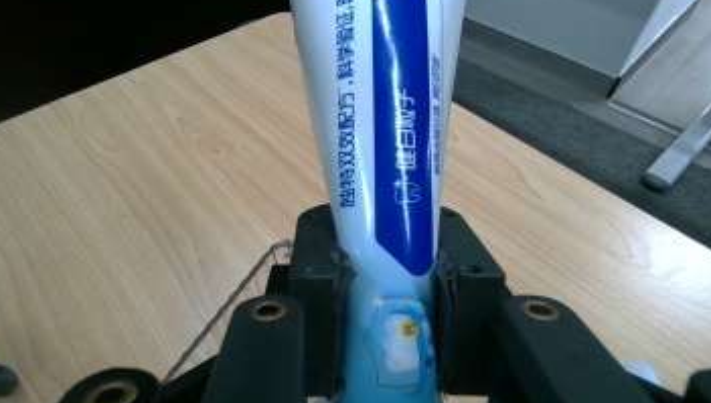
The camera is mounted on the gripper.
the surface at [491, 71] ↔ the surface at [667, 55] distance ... 63.3 cm
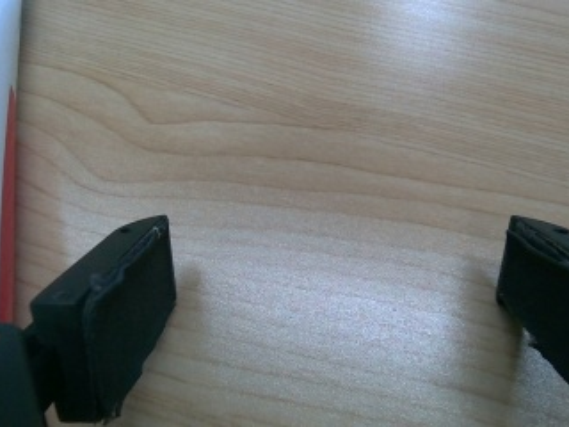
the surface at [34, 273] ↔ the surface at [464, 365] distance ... 11.6 cm
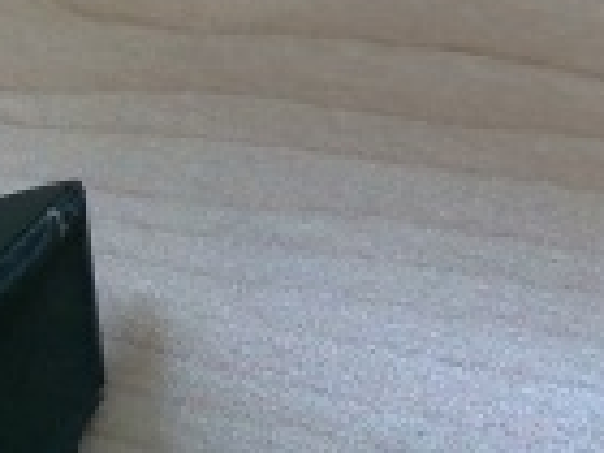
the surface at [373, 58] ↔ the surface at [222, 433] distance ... 5.0 cm
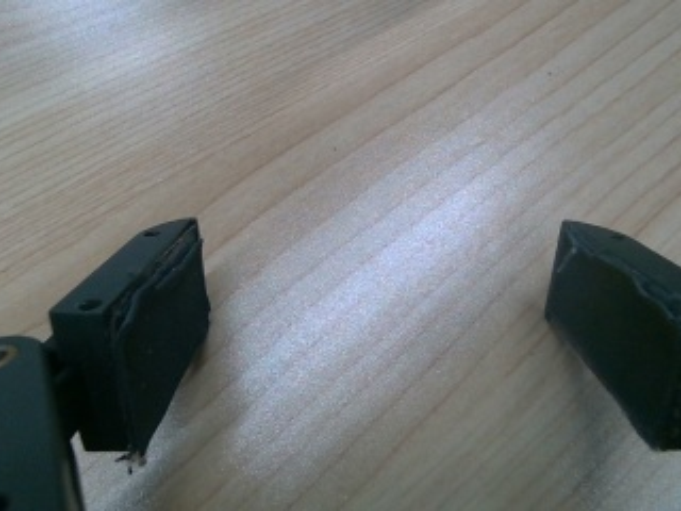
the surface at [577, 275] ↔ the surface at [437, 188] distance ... 5.0 cm
